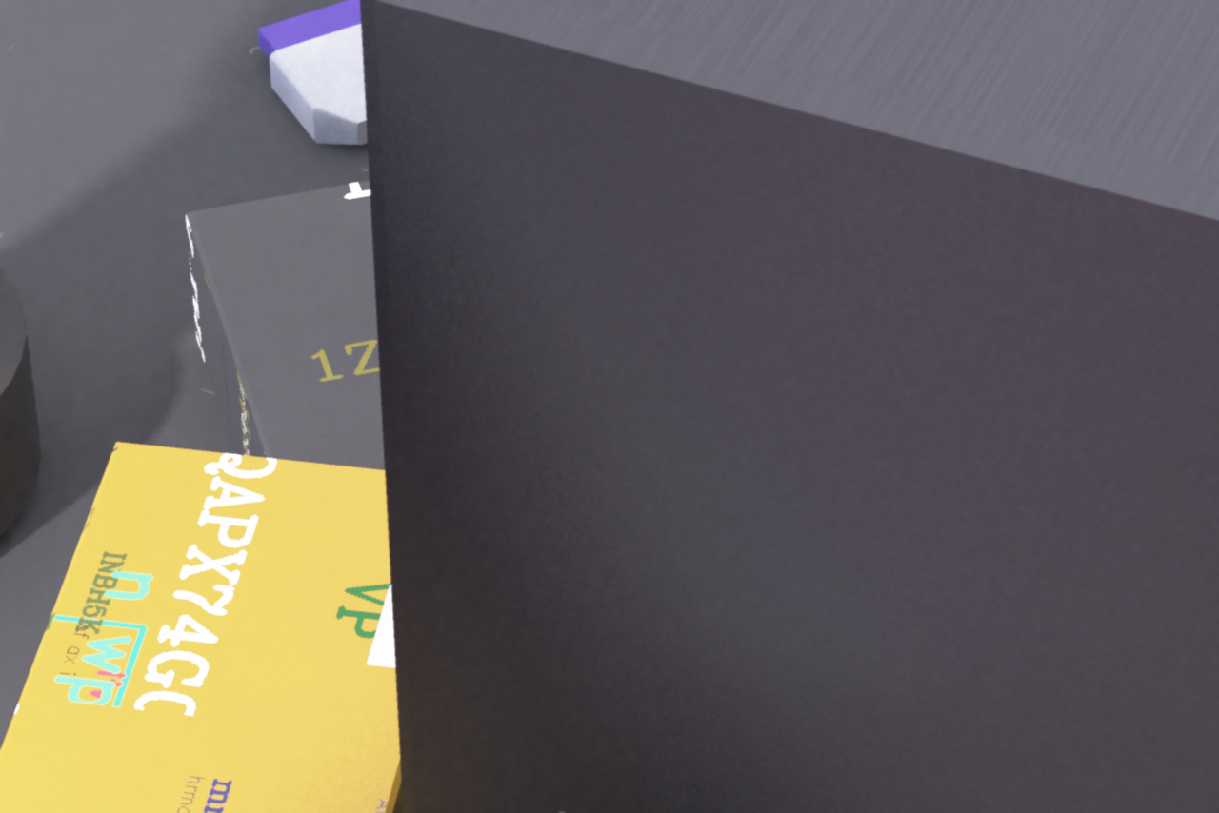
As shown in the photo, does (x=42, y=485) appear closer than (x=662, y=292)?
No

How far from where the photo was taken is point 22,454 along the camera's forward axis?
71.7 cm

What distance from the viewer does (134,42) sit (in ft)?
2.713

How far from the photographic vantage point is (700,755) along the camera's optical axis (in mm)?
512

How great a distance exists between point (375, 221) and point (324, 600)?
0.127m

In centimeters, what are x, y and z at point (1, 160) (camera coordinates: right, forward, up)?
(-11.2, 80.0, 4.5)

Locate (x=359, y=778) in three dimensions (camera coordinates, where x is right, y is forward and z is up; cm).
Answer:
(-3.3, 57.5, -4.9)

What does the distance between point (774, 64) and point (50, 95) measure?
38.5 cm

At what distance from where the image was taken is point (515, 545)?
0.503m

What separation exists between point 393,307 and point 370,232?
25.0cm

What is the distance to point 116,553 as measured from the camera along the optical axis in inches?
23.95

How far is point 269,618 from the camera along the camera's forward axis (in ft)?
1.963

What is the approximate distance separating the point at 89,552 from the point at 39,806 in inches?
1.93

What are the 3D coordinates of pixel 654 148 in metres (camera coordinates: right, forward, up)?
(0.005, 0.456, 0.027)

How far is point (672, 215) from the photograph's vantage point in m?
0.461

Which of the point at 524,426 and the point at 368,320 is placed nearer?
the point at 524,426

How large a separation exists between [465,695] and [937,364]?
0.092 m

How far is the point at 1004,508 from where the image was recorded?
1.532 feet

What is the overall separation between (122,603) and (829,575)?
0.149 meters

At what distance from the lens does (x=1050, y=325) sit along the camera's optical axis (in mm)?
448

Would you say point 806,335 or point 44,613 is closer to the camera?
point 806,335
